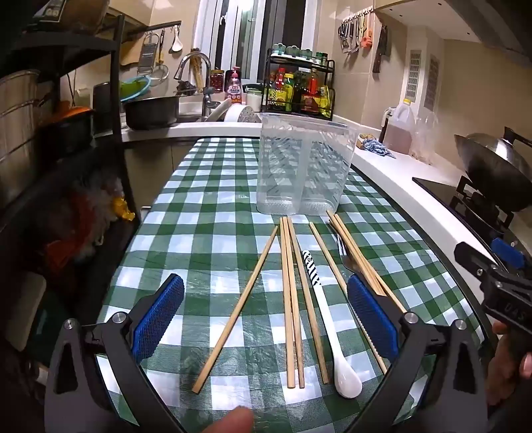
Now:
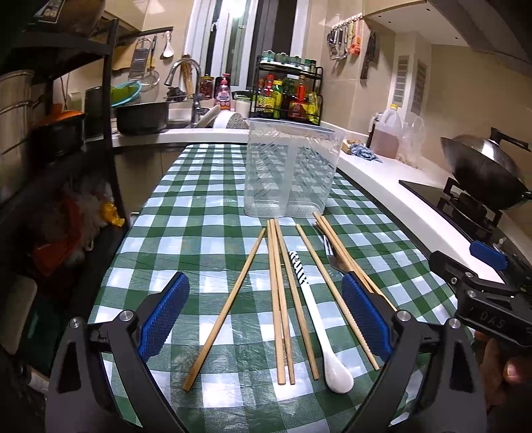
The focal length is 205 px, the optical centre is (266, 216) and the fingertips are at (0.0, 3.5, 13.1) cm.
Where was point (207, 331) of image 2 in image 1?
[218, 333]
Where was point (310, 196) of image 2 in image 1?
[323, 193]
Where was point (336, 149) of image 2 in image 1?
[351, 145]
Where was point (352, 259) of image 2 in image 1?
[365, 259]
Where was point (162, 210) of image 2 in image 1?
[172, 206]
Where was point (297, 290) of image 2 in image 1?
[309, 292]
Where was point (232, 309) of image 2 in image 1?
[243, 310]
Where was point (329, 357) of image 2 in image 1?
[339, 361]
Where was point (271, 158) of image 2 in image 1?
[284, 153]
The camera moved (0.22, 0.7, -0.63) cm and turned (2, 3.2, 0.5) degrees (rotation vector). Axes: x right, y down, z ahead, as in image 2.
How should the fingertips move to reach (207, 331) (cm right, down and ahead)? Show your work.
In image 1: (218, 333)
Lens distortion: large, but it has little effect on this depth
Corrected for the turn = (218, 333) rotated by (-2, -3.2, -0.5) degrees = (206, 345)
Shift in y = 345 − 331 = 14 px
Pixels from centre = 345 − 216 = 129 px
Depth = (focal length × move down − pixels from centre × move ahead) ÷ shift = (205 × 0.7 − 129 × (-0.63)) ÷ 14 = (143.5 − (-81.27)) ÷ 14 = 224.77 ÷ 14 = 16.1 cm
Right of the camera ≈ -5.4 cm
Down from the camera ≈ 10.5 cm
From the fingertips = (right, down, depth) − fingertips = (-5.4, 10.5, 16.1) − (0.0, 3.5, 13.1) = (-5.4, 7.0, 3.0) cm
Would the fingertips close on that exact spot? no
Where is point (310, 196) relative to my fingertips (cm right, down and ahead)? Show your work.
In image 1: (323, 193)
Lens distortion: small
Corrected for the turn = (323, 193) rotated by (-2, -3.2, -0.5) degrees = (311, 200)
Shift in y = 200 − 196 = 4 px, too small to triangulate
Estimated depth ≈ 33.7 cm
Right of the camera = (x − centre x) × depth ÷ focal length = (310 − 266) × 33.7 ÷ 205 = 7.2 cm
Down from the camera = (y − centre y) × depth ÷ focal length = (196 − 216) × 33.7 ÷ 205 = -3.3 cm
From the fingertips = (right, down, depth) − fingertips = (7.2, -3.3, 33.7) − (0.0, 3.5, 13.1) = (7.2, -6.8, 20.6) cm
Would the fingertips close on that exact spot? no
